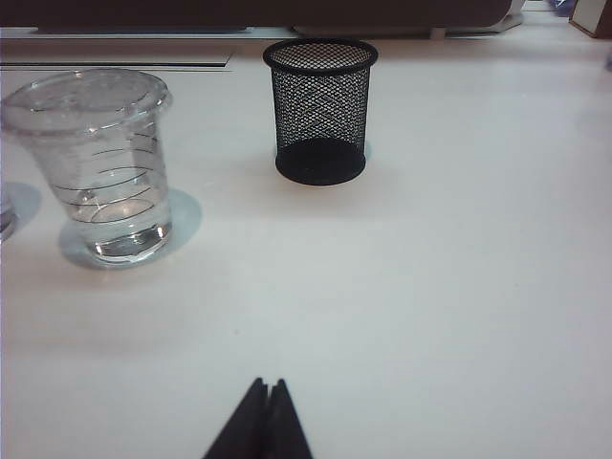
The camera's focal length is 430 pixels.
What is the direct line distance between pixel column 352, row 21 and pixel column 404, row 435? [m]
Roughly 0.664 m
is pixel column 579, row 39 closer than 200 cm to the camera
Yes
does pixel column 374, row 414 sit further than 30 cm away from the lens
No
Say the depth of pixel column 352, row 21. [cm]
Roughly 70.9 cm
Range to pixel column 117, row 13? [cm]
Roughly 70.9 cm
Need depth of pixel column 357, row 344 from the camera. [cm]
Roughly 24.7 cm
